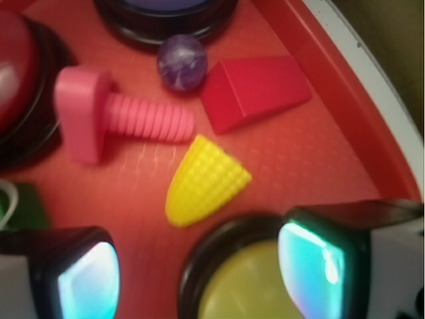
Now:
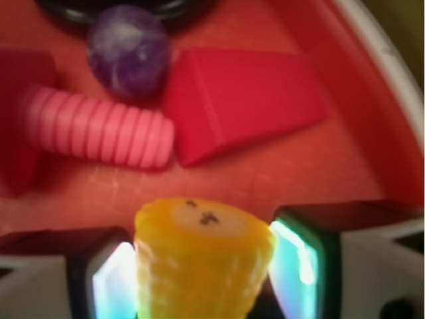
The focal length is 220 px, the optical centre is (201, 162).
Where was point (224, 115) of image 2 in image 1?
[245, 99]
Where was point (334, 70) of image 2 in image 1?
[313, 65]
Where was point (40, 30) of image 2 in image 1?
[111, 47]
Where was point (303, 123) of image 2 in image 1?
[292, 102]
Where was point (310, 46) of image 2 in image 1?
[296, 49]
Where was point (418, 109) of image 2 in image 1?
[383, 88]
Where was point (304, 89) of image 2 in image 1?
[293, 80]
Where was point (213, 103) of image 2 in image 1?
[238, 92]
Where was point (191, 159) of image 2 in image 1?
[224, 128]
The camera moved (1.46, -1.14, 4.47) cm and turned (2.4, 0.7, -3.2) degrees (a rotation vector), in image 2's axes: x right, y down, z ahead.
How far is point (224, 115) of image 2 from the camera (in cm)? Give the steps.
Match in image 1: (245, 99)
Lens distortion: small
Without the rotation = (245, 99) rotated by (-2.4, -0.7, 3.2) degrees = (245, 111)
Parallax in x = 245 - 224 = 21 px
Pixels from centre = 245 - 201 = 44 px
Depth = (focal length · move right - pixels from centre · move ahead) / parallax = (220 · 1.46 - 44 · 4.47) / 21 = (321.2 - 196.68) / 21 = 124.52 / 21 = 5.9 cm
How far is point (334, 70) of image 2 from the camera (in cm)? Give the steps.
Match in image 1: (313, 65)
Lens distortion: too large to triangulate
Depth ≈ 8.6 cm
